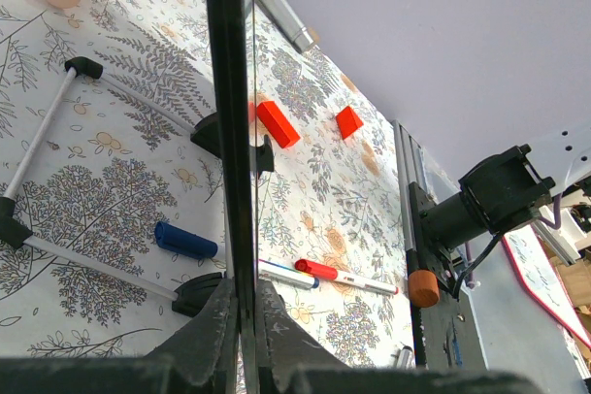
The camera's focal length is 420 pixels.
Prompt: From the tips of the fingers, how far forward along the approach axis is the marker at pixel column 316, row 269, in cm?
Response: About 11.6 cm.

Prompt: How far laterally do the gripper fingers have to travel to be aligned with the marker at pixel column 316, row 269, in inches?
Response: 2.2 in right.

